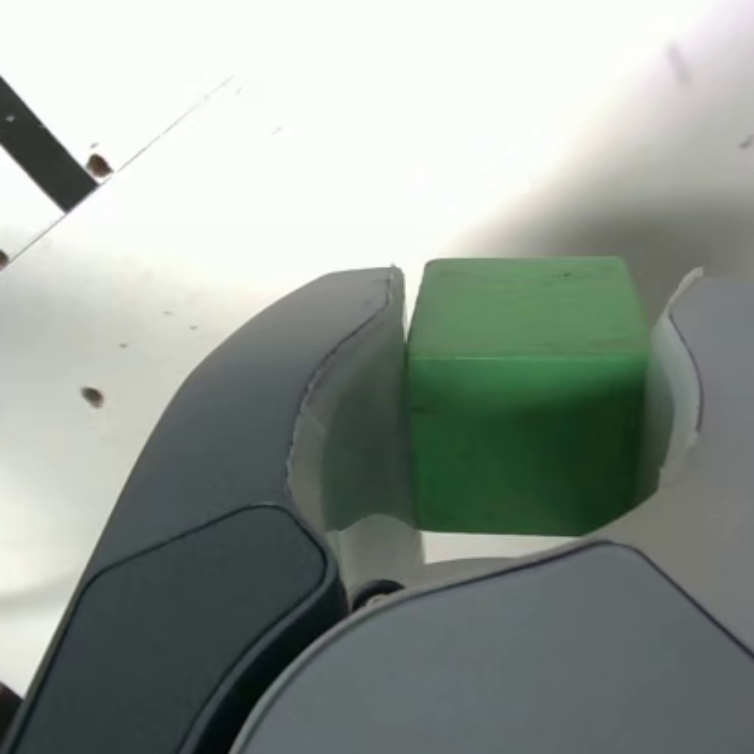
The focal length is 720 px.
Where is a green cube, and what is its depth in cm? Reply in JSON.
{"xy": [498, 360], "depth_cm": 11.1}
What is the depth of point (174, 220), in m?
0.256
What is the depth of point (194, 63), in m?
0.227
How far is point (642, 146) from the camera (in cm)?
21.8
